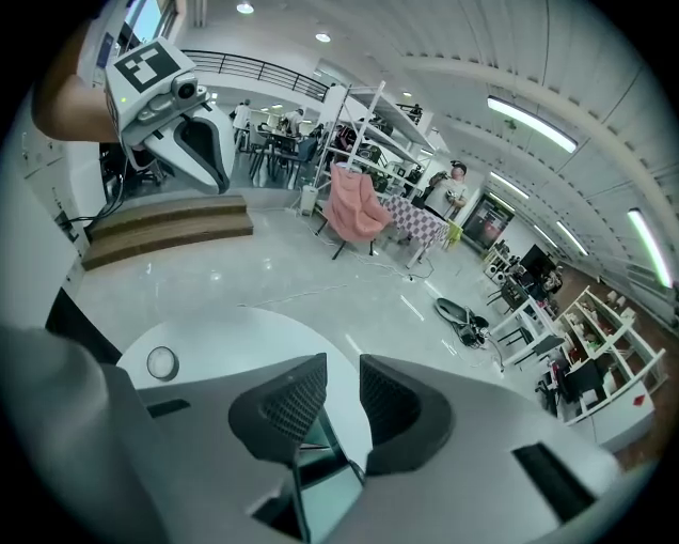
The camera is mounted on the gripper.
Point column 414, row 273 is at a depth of 367 centimeters.
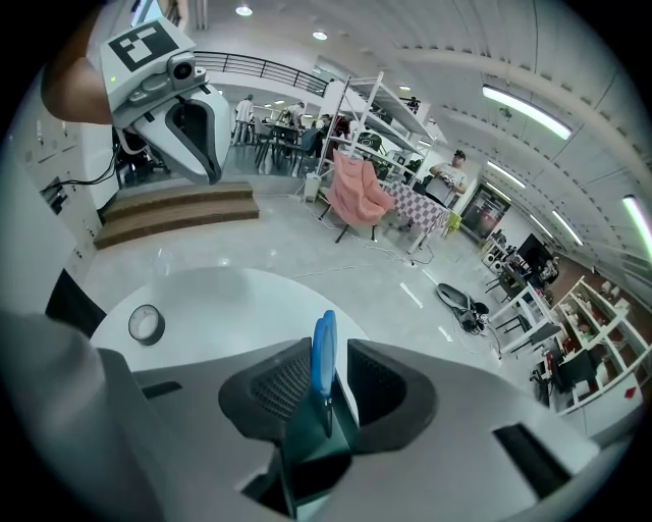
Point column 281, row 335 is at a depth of 37 centimeters.
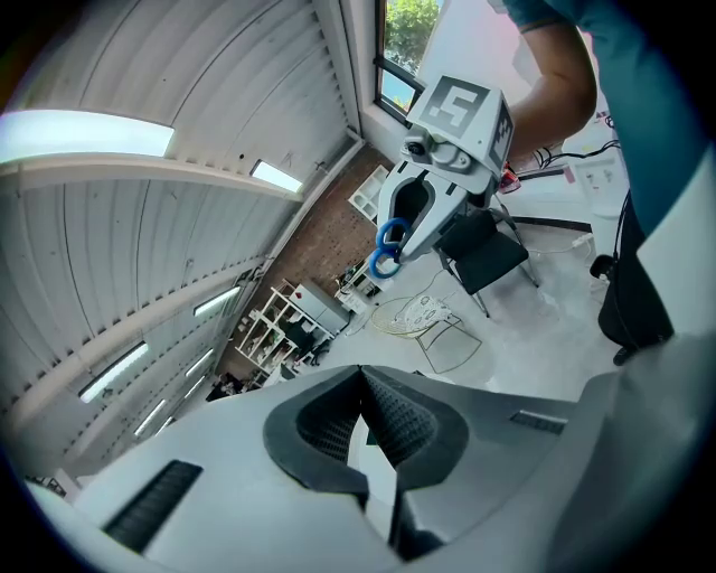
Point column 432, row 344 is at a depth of 272 centimeters.
